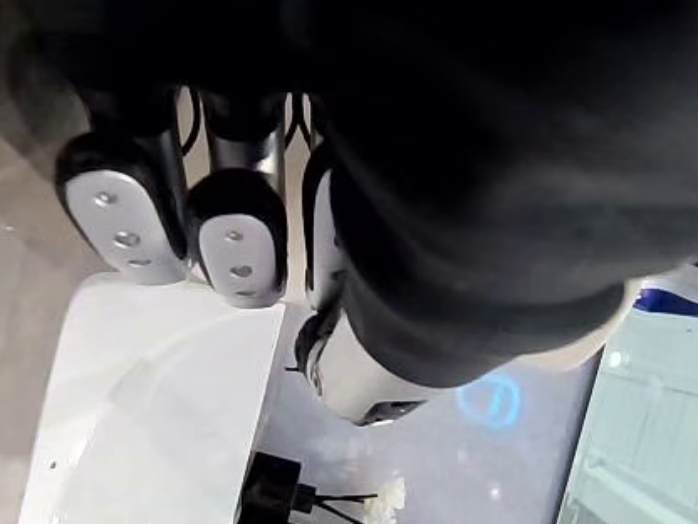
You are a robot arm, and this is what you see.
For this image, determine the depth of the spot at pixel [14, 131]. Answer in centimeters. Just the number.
9.4
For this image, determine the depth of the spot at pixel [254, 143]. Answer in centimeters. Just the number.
10.8
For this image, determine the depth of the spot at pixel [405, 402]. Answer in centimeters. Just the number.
10.0
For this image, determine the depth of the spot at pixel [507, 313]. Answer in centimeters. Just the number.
6.6
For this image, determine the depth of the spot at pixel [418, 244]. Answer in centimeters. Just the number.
6.1
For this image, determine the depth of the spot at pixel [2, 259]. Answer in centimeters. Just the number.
10.3
